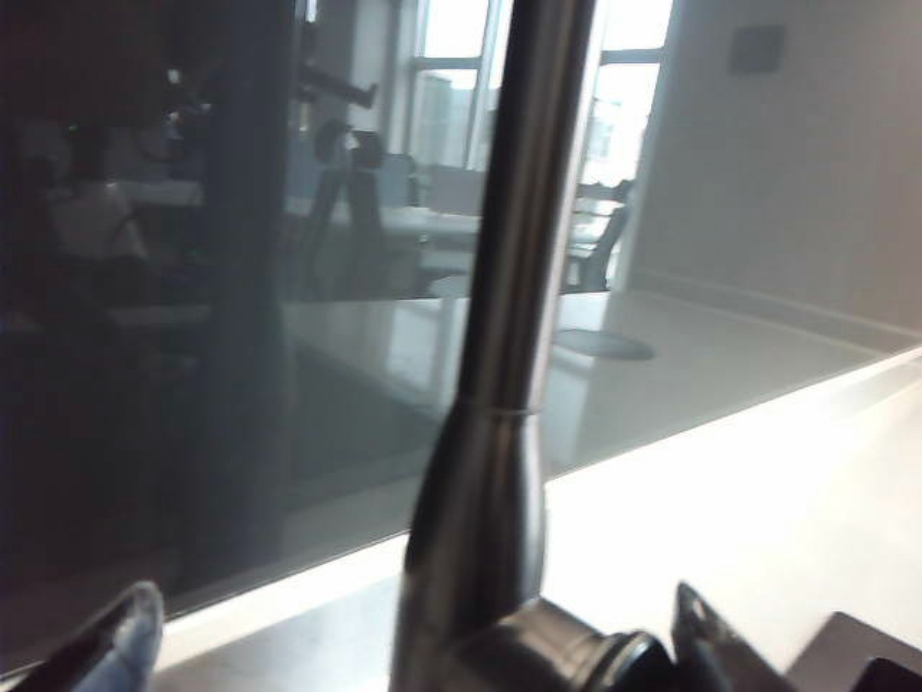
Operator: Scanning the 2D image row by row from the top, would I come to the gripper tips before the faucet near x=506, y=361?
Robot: no
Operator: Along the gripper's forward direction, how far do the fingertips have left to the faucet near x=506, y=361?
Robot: 84 millimetres
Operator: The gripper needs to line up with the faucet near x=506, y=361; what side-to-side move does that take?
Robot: 17 millimetres right
